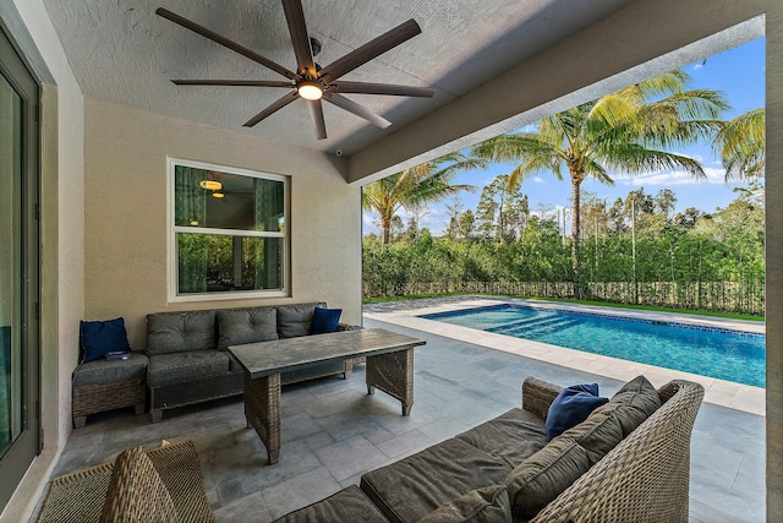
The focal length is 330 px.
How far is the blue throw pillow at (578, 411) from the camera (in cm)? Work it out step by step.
Opposite edges: (545, 428), (598, 387)
Actual size ≈ 33.5 cm
Apparent size = √((598 − 545)² + (428 − 387)²) = 67 px
Depth = focal length × actual size / apparent size = 330 × 33.5 / 67 = 165.0 cm
